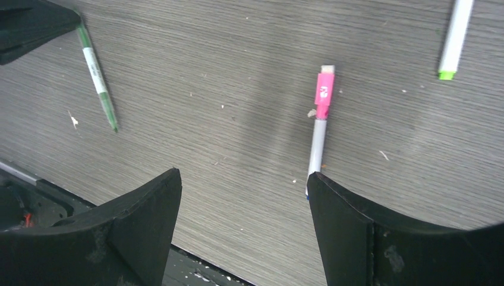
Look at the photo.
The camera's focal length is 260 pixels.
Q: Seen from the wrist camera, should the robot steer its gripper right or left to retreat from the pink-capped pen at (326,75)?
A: left
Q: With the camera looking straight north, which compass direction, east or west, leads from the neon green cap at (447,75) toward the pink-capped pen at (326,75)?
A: west
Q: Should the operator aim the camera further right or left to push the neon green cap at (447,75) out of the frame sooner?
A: left
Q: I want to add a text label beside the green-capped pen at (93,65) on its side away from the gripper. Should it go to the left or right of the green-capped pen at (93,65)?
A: left
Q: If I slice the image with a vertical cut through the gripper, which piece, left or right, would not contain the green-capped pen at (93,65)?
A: right
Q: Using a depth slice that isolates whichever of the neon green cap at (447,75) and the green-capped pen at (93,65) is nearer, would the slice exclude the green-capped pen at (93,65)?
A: yes
